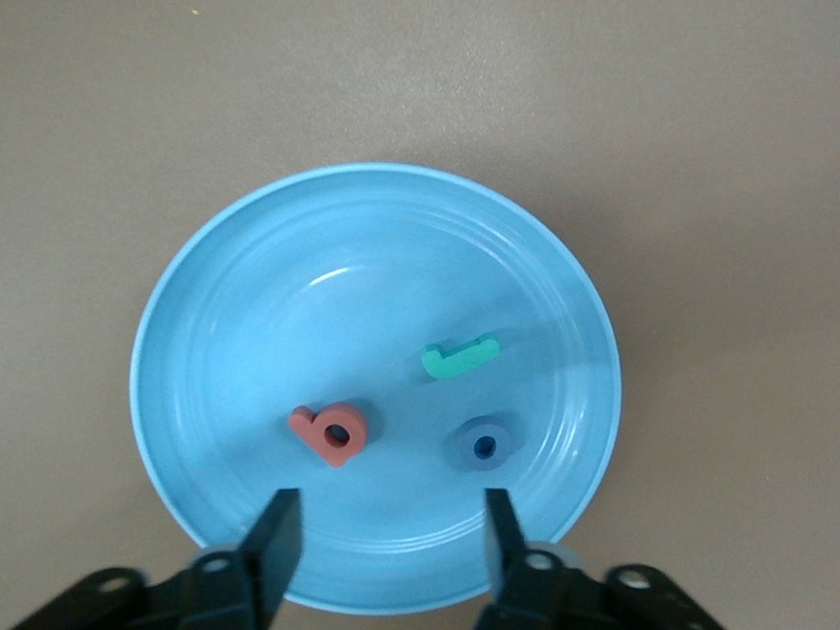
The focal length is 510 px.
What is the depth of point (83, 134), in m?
0.196
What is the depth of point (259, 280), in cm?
20.7
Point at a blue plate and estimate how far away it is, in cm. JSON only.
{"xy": [211, 341], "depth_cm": 21.0}
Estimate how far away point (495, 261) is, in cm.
20.6
